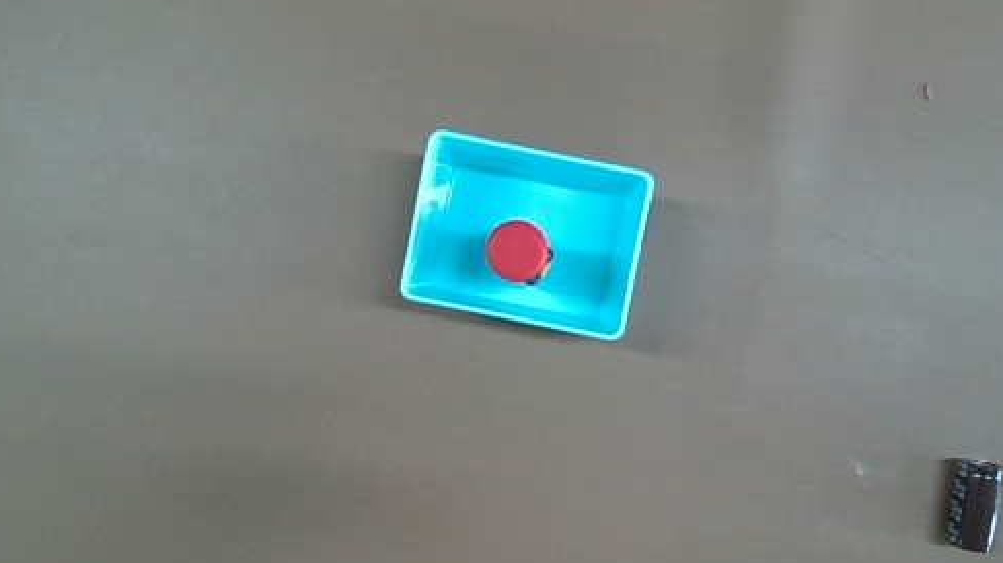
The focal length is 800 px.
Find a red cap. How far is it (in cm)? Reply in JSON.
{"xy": [518, 251], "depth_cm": 49.7}
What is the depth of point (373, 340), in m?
0.575
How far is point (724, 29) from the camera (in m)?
0.565
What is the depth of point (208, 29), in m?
0.566
